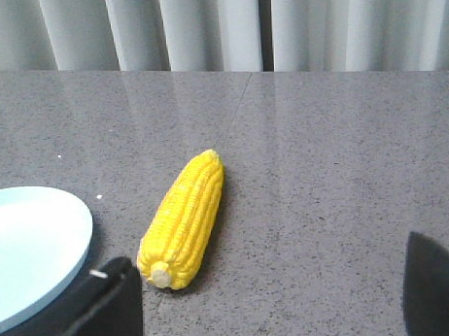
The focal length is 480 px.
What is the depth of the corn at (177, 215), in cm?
39.6
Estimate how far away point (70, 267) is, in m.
0.39
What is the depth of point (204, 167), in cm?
46.2
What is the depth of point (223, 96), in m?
0.69
